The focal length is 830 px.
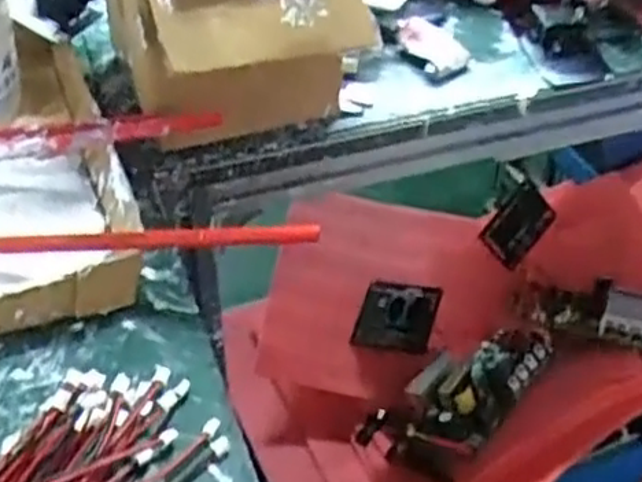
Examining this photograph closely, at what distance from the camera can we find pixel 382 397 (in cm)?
99.6

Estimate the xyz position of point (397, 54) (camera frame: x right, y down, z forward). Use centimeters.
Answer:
(6.5, -15.9, 70.0)

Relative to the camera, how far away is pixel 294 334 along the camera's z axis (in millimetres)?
1004

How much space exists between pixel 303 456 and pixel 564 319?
354 mm

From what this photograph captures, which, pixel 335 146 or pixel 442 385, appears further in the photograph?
pixel 442 385

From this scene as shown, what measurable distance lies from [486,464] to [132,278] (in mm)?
544

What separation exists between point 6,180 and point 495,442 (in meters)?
0.58

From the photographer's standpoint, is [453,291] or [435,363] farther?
[453,291]

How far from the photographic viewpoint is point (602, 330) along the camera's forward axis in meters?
0.98

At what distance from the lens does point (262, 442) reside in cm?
101.0

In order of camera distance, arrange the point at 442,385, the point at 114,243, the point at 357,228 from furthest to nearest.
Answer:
the point at 357,228
the point at 442,385
the point at 114,243

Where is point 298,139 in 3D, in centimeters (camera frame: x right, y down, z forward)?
(-1.6, -7.3, 59.3)

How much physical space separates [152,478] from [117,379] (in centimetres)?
5.8

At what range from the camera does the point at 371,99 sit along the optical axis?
2.119ft

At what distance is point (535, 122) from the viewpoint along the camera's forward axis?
2.183ft

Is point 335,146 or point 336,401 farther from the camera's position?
point 336,401

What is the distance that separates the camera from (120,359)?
1.482 ft

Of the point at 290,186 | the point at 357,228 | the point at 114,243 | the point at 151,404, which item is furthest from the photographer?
the point at 357,228

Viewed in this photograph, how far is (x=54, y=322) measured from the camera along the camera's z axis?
460 millimetres

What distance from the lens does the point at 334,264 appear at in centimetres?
103.9

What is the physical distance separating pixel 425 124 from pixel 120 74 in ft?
0.83

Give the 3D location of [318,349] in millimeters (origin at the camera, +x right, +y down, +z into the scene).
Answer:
(-3, 129, 1008)

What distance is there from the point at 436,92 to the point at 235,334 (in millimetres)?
548
